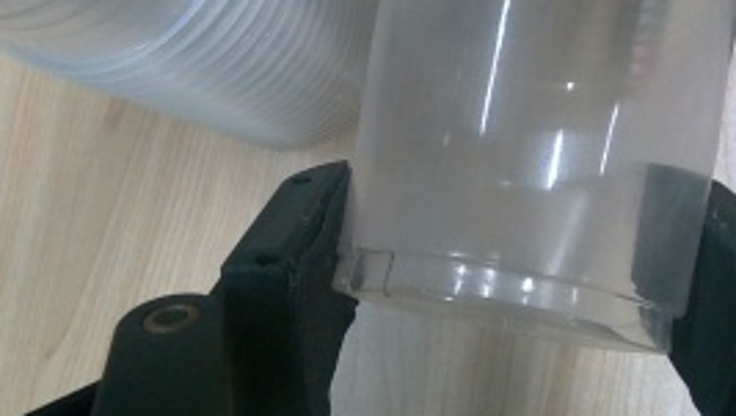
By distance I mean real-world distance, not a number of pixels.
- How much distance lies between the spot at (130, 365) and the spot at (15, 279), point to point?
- Somewhere around 21.5 cm.
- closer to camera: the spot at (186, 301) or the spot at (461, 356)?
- Should be the spot at (186, 301).
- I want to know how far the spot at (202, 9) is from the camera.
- The depth is 12.5 cm.
